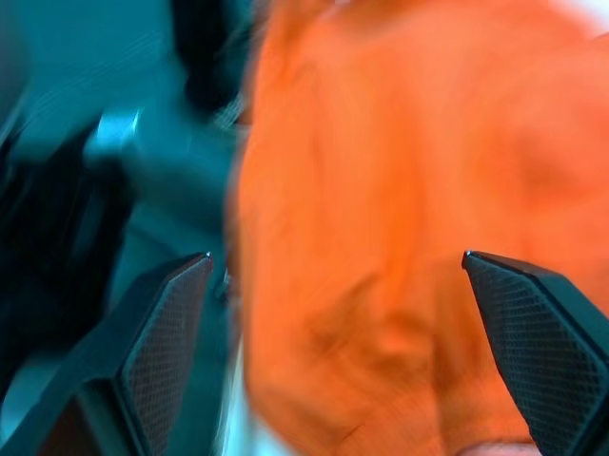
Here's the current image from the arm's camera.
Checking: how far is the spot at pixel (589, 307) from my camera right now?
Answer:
6.8 cm
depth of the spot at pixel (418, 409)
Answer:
11.0 cm
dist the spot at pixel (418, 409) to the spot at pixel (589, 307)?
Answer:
6.0 cm
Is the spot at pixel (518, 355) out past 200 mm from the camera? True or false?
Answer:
false
